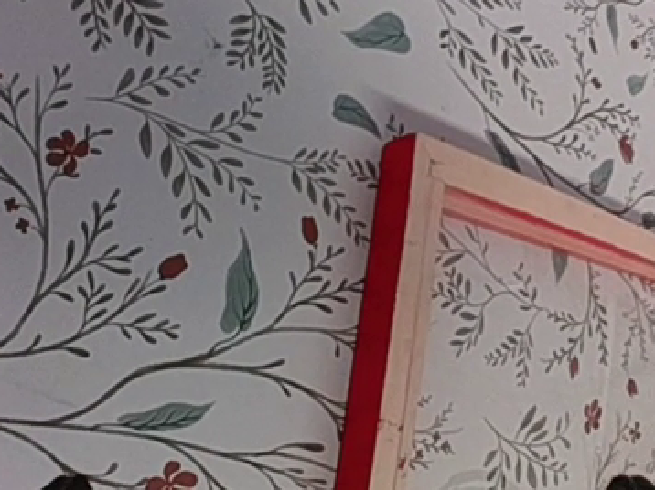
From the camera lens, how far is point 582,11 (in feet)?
1.043

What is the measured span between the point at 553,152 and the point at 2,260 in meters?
0.242

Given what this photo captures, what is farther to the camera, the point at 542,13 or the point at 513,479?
the point at 542,13

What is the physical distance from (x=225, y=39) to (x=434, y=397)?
0.154 meters

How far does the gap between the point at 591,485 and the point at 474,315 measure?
0.407ft

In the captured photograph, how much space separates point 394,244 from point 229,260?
5.8 centimetres

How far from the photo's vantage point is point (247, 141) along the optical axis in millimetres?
205

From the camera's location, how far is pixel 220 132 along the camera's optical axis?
0.657 feet

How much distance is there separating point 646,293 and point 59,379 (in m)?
0.299

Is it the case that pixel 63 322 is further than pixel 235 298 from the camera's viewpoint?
No

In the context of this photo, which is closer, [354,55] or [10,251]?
[10,251]

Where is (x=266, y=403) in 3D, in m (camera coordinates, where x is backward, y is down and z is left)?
(-0.200, 0.052, 0.020)

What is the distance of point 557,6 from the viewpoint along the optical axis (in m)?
0.304

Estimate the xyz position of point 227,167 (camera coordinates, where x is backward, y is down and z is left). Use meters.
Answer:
(-0.200, -0.025, 0.033)

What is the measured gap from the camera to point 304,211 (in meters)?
0.213

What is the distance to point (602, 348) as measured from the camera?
11.57 inches

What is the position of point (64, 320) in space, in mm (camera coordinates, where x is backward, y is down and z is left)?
(-170, 23, 76)

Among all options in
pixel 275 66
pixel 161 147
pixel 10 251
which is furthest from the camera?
pixel 275 66

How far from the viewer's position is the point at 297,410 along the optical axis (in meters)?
0.205

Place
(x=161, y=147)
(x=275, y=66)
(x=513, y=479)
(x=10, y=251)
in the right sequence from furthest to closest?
(x=513, y=479)
(x=275, y=66)
(x=161, y=147)
(x=10, y=251)

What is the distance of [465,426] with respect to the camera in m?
0.242

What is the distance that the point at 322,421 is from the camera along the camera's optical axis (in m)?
0.210

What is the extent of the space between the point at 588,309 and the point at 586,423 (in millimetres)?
57
